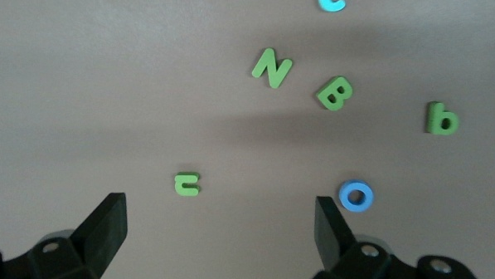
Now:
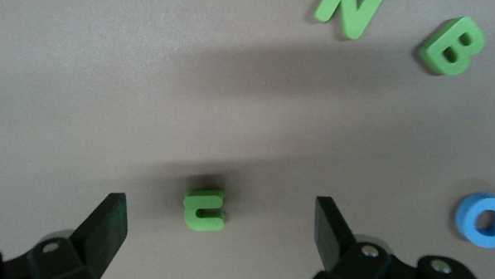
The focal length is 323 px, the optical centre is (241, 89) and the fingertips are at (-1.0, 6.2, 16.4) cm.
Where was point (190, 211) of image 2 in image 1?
[178, 184]
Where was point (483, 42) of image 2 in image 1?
[351, 92]
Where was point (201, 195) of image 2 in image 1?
[184, 175]
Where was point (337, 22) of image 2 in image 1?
[265, 77]
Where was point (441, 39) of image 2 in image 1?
[327, 89]
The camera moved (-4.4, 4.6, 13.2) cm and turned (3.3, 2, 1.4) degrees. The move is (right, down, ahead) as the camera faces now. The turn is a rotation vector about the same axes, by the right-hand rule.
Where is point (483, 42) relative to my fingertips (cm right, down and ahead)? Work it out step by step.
Match in image 1: (351, 92)
Lens distortion: small
Without the rotation = (351, 92) rotated by (-3.3, -2, -1.4) degrees = (339, 108)
Shift in x = 339 - 483 = -144 px
Pixels from centre = 339 - 241 = 98 px
Depth = (focal length * move right - pixels from centre * move ahead) / shift = (323 * (-4.4) - 98 * 13.2) / (-144) = (-1421.2 - 1293.6) / (-144) = -2714.8 / (-144) = 18.9 cm
Right of the camera ~ 14.4 cm
Down from the camera ~ -2.8 cm
From the fingertips = (right, down, depth) - fingertips = (14.4, -2.8, 18.9) - (-1.0, 6.2, 16.4) = (15.4, -9.0, 2.5) cm
If I closed now, would that point be between the fingertips? no
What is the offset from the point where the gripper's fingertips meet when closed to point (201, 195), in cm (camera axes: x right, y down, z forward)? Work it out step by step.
Match in image 1: (184, 175)
Lens distortion: small
Without the rotation = (184, 175) rotated by (-3.3, -2, -1.4) degrees = (174, 197)
Shift in x = 174 - 201 = -27 px
Pixels from centre = 174 - 241 = -67 px
Depth = (focal length * move right - pixels from centre * move ahead) / shift = (323 * (-4.4) - (-67) * 13.2) / (-27) = (-1421.2 - (-884.4)) / (-27) = -536.8 / (-27) = 19.9 cm
Right of the camera = (x - centre x) * depth / focal length = (201 - 241) * 19.9 / 323 = -2.5 cm
Down from the camera = (y - centre y) * depth / focal length = (195 - 89) * 19.9 / 323 = 6.5 cm
From the fingertips = (right, down, depth) - fingertips = (-2.5, 6.5, 19.9) - (-1.0, 6.2, 16.4) = (-1.5, 0.3, 3.5) cm
If I closed now, would that point be between the fingertips? no
